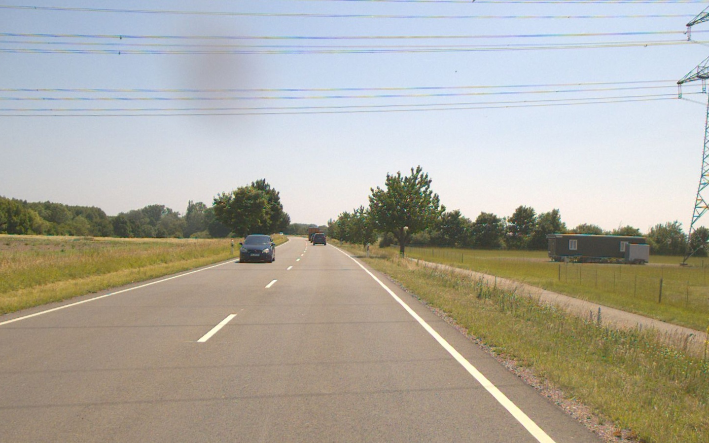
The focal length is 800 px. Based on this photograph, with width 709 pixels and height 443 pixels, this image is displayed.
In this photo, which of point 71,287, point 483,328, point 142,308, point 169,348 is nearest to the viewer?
point 169,348

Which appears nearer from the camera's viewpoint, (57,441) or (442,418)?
(57,441)

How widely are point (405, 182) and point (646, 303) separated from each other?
2807cm

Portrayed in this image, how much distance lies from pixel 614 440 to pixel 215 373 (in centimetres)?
442

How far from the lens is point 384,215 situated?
5749 centimetres

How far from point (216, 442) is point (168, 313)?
962 cm

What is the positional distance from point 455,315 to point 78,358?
7.93m

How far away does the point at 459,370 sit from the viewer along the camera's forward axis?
9.18 m

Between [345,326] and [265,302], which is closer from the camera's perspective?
[345,326]

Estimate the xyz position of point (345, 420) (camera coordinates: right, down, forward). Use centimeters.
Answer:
(-8, 158, 661)

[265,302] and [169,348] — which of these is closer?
[169,348]

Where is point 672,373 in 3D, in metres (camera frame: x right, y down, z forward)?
(3.86, 1.76, 9.61)

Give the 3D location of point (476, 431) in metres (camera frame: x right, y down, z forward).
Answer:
(0.97, 1.59, 6.29)

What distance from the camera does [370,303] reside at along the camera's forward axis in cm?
1831

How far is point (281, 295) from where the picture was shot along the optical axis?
65.2 feet

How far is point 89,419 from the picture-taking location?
6.58 metres

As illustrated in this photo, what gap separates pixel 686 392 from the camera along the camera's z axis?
27.9 ft

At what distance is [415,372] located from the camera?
8962mm

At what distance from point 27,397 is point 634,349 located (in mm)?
9357

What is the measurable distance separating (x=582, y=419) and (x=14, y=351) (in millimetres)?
7202

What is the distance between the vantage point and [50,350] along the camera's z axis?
10.4 meters

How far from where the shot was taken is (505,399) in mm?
7540

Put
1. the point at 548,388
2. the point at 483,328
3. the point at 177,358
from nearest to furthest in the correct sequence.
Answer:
1. the point at 548,388
2. the point at 177,358
3. the point at 483,328
